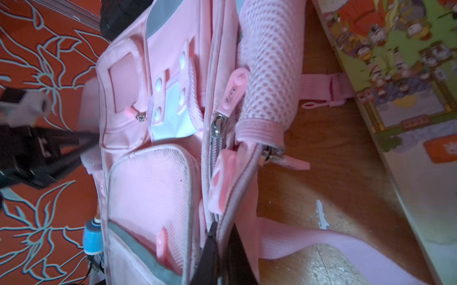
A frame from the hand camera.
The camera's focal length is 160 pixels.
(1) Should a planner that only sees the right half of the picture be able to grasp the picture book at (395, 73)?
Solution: yes
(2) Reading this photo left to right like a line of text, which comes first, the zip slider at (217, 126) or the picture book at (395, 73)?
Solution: the zip slider
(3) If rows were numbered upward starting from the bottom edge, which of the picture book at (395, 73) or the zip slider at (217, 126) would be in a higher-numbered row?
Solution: the picture book
